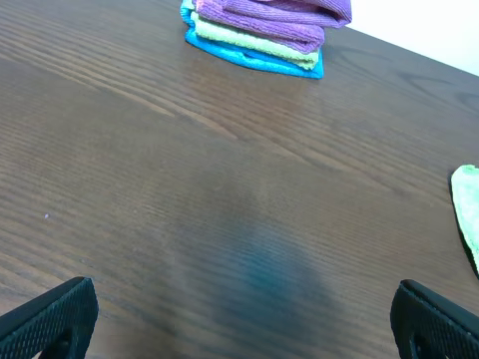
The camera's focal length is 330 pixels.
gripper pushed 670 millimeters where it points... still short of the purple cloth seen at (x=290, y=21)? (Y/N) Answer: N.
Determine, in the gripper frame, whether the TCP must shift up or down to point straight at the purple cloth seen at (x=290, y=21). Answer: Up.
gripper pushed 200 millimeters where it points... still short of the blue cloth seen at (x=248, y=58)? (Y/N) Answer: Y.
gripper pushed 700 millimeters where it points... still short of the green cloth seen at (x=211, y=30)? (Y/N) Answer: N.
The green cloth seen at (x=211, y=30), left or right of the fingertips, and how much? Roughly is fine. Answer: 33 millimeters left.
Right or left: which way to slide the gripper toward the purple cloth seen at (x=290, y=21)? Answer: Right.
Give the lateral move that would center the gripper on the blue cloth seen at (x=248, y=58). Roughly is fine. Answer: 9 millimeters right.
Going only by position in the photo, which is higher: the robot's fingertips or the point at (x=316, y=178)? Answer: The point at (x=316, y=178).
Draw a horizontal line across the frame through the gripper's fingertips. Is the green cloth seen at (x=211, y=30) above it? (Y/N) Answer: Y.
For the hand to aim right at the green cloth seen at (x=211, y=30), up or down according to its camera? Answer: Up.
